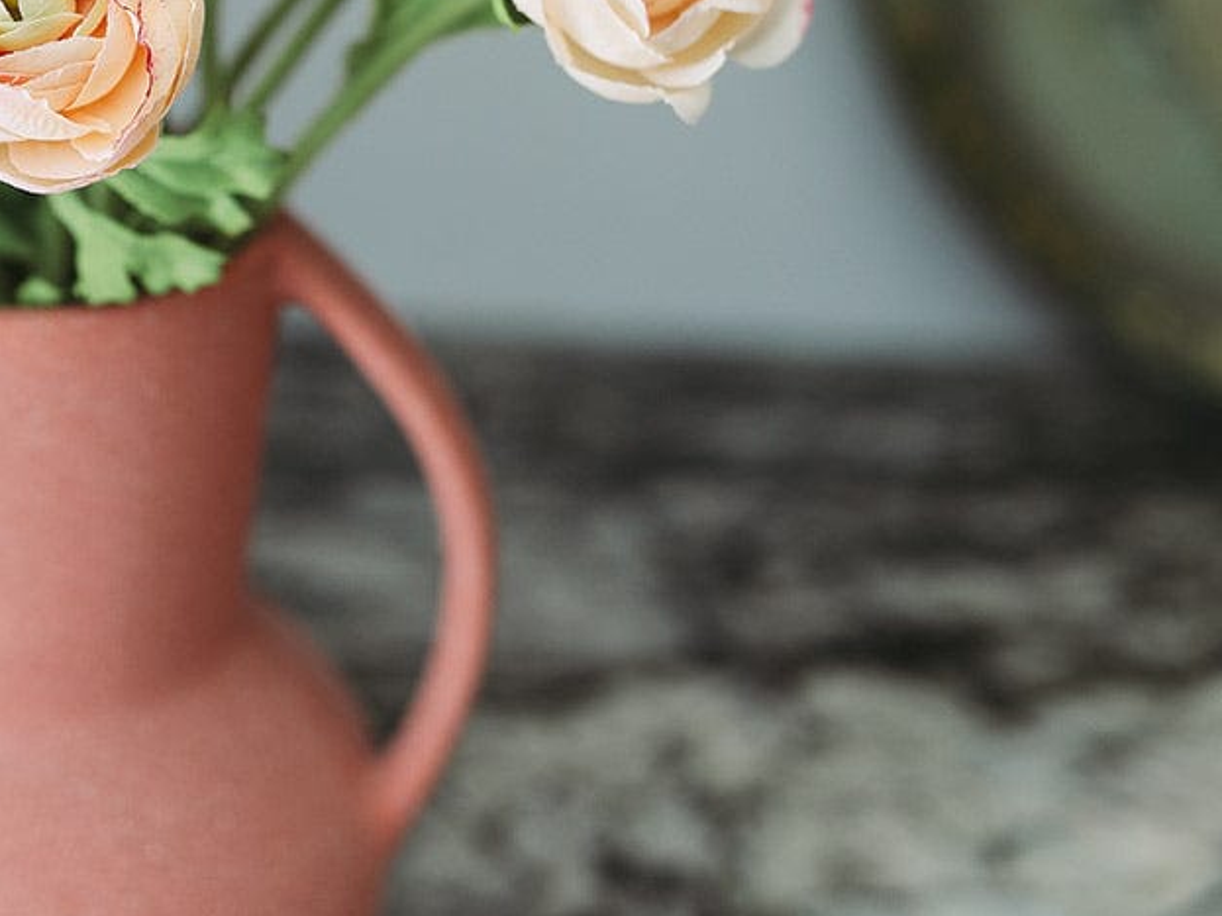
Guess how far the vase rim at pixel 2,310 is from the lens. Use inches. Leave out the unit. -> 24.5
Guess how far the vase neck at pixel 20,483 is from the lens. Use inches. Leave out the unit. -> 24.8
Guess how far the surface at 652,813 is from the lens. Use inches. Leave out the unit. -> 31.7
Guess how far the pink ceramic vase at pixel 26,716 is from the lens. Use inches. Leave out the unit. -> 25.5
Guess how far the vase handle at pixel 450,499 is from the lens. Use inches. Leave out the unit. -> 26.1
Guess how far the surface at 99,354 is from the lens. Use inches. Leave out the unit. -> 24.6
